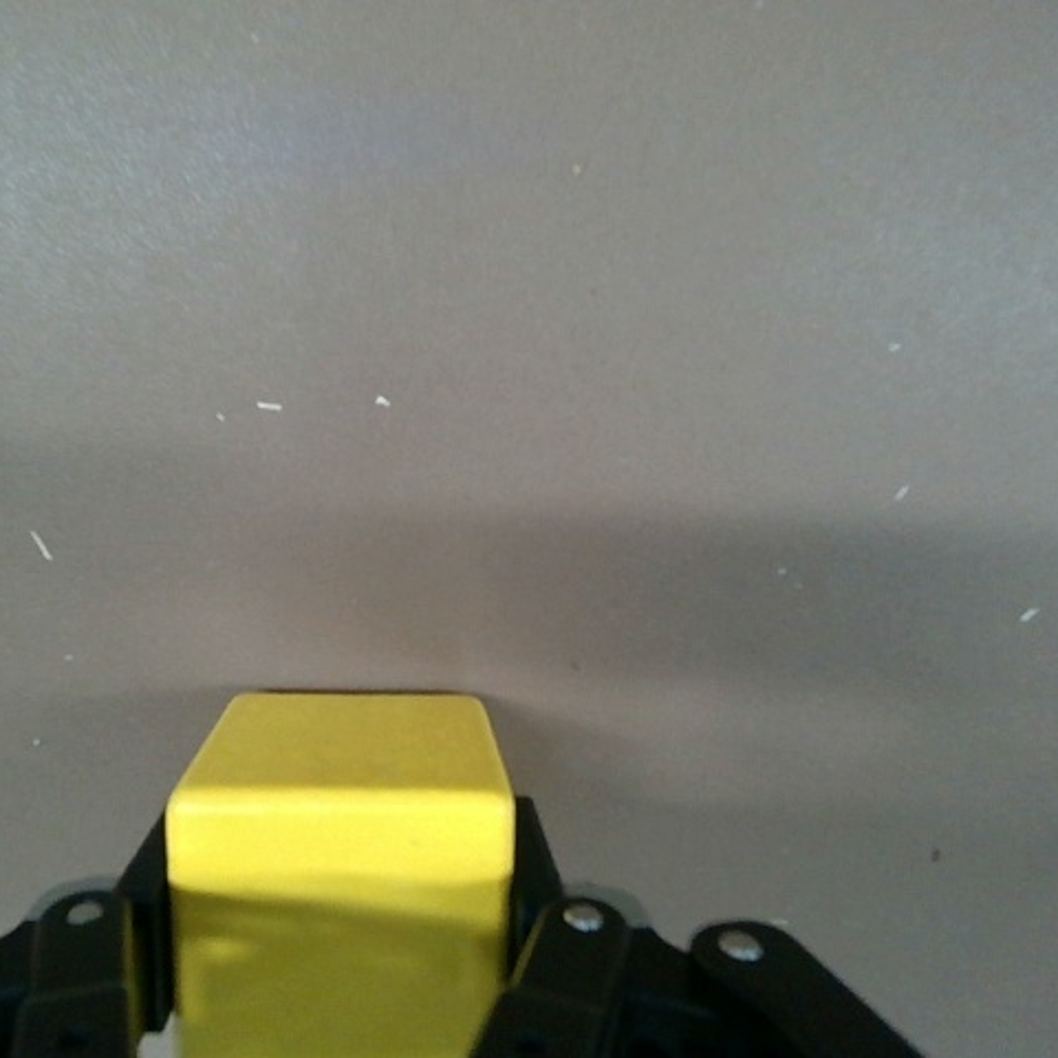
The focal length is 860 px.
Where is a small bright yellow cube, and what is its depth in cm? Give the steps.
Location: (338, 825)
Opposite edges: (170, 876), (510, 876)
Span in pixels = 510 − 170 = 340 px
Real span ≈ 4.8 cm
Depth = focal length × real span / span in pixels = 860 × 4.8 / 340 = 12.1 cm
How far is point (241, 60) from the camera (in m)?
0.152
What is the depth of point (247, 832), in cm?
12.0
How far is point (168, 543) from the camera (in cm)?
16.9
